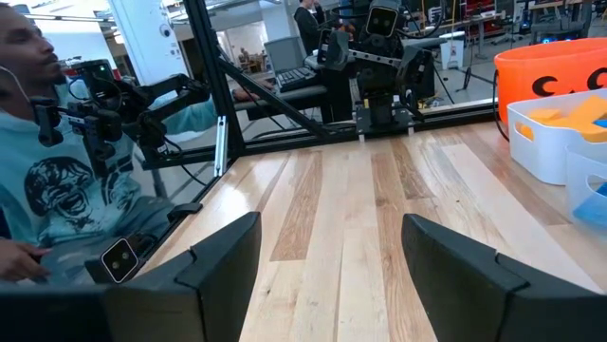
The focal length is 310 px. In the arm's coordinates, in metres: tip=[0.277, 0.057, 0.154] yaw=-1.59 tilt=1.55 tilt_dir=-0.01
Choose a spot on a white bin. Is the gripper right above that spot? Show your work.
White bin: at (591, 205)
Spot straight below the gripper: below the image
Gap right in the image ≈ 0.254 m
Gap up in the image ≈ 0.182 m
Image right, in the arm's axes = (cos(yaw), sin(yaw)) = (cos(-1.59), sin(-1.59)) = (-0.019, -1.000)
Image up, in the arm's axes = (-sin(yaw), cos(yaw)) = (1.000, -0.019)
Move = gap right · image right + gap up · image up = 0.254 · (-0.019, -1.000) + 0.182 · (1.000, -0.019) = (0.177, -0.257) m
Target = tip + move = (0.277, 0.057) + (0.177, -0.257) = (0.454, -0.200) m
Distance to move = √(0.177² + (-0.257)²) = 0.312 m
Lined up (within 0.02 m)? 0.312 ≥ 0.02, so no
